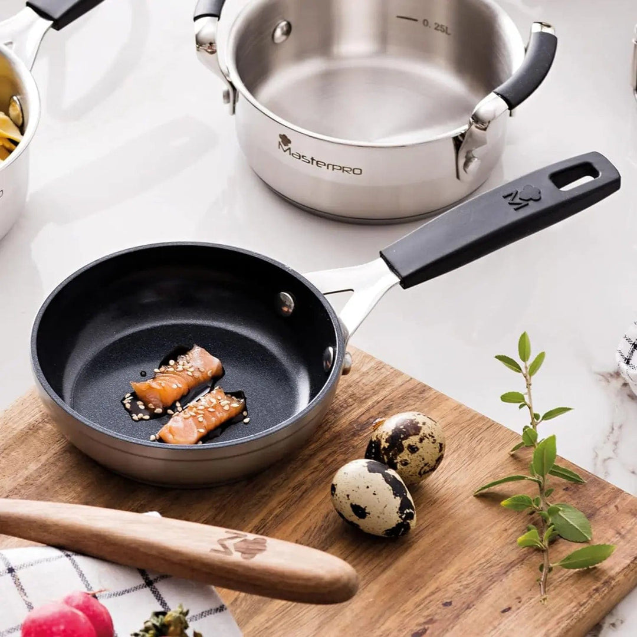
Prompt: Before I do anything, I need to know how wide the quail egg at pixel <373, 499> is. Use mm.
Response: It measures about 24 millimetres.

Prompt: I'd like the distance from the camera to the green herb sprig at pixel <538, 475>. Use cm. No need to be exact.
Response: Close to 58 centimetres.

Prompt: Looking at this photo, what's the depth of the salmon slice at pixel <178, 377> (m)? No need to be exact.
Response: 0.61 metres.

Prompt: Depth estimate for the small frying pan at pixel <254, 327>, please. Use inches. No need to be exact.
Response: It's roughly 26 inches from the lens.

